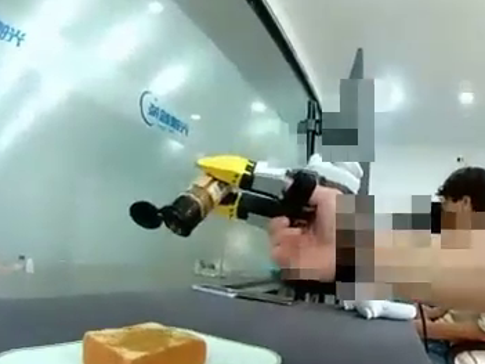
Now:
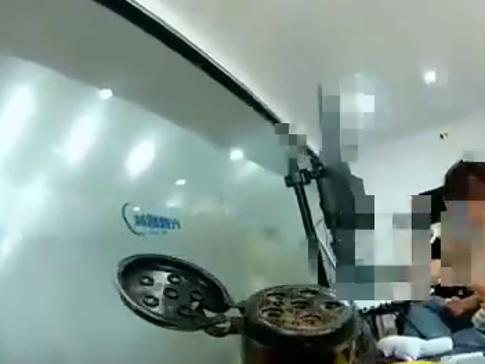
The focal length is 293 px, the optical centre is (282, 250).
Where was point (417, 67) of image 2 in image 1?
[455, 82]
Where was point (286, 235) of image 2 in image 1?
hidden
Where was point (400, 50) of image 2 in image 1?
[446, 60]
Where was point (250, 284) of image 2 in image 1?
hidden
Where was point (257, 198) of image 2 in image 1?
[267, 143]
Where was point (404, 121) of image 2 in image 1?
[428, 129]
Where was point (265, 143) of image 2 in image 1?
[291, 99]
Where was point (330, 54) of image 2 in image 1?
[380, 40]
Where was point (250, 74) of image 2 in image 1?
[299, 32]
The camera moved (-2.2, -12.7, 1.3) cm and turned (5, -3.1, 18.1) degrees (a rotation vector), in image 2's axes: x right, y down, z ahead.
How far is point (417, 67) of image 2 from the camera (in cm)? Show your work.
In image 1: (455, 82)
Lens distortion: too large to triangulate
Estimated depth ≈ 174.0 cm
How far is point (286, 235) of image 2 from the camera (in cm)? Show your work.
In image 1: hidden, so can't triangulate
Estimated depth ≈ 181.8 cm
